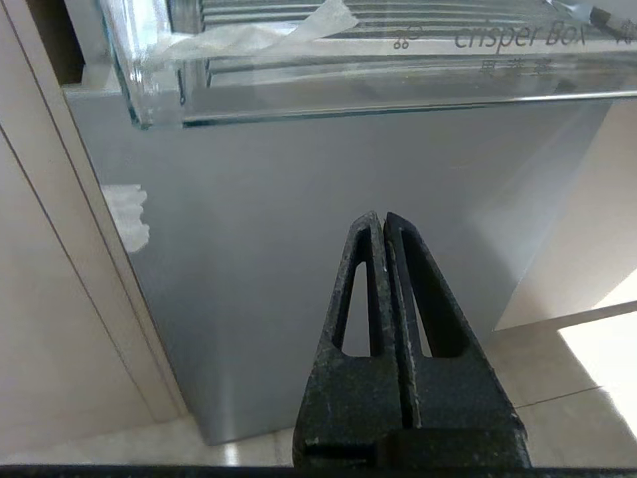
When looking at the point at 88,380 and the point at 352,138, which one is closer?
the point at 352,138

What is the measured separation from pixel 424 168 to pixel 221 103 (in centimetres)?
30.1

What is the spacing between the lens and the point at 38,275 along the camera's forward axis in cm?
58.3

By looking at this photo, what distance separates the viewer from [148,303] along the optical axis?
0.55 metres

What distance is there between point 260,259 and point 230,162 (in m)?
0.14

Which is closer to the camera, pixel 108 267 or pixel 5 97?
pixel 5 97

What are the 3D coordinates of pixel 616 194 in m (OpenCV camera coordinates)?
(0.527, -0.080, 0.720)

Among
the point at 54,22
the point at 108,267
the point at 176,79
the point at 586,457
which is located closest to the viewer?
the point at 176,79

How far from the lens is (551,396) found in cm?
98.3

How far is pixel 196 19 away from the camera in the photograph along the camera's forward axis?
0.34m

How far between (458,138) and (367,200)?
12.5 cm

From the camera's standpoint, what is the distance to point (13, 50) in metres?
0.41

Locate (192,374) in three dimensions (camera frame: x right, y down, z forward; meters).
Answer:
(-0.197, 0.211, 0.682)

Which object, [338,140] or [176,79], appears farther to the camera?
[338,140]

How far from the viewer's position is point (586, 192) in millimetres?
696

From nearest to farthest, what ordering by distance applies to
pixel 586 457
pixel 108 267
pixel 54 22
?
1. pixel 54 22
2. pixel 108 267
3. pixel 586 457

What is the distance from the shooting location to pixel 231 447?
91.7 cm

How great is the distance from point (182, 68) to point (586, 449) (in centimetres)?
108.2

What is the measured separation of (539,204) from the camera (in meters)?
0.59

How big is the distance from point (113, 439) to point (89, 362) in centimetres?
31.6

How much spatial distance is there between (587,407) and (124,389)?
1007mm

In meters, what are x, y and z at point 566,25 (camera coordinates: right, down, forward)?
(0.252, -0.217, 0.416)

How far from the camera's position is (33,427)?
82.6 centimetres
